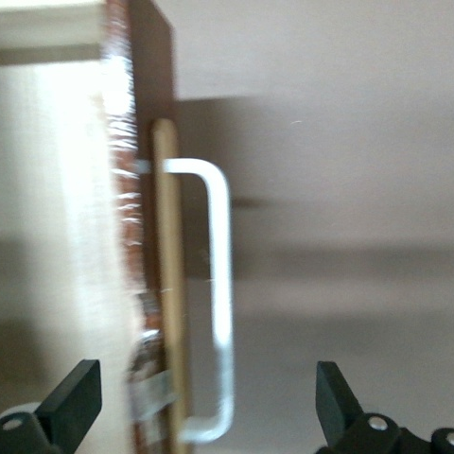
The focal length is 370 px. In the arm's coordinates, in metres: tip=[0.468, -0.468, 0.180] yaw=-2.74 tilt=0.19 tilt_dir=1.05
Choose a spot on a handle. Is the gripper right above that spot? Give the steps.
Handle: pixel (199, 429)
Where the gripper would land: (253, 255)
Offset right in the picture ≈ -0.019 m
Offset up in the picture ≈ -0.070 m
Picture right, in the arm's axes = (cos(yaw), sin(yaw)) = (cos(-2.74), sin(-2.74)) = (-0.920, -0.391)
Picture up, in the arm's axes = (-sin(yaw), cos(yaw)) = (0.391, -0.920)
Move = offset right × picture right + offset up × picture up = -0.019 × (-0.920, -0.391) + (-0.070) × (0.391, -0.920) = (-0.010, 0.072) m
Target = tip + move = (0.468, -0.468) + (-0.010, 0.072) = (0.458, -0.396) m
Length of the move = √((-0.010)² + 0.072²) = 0.073 m
Lined up (within 0.02 m)? 0.073 ≥ 0.02, so no
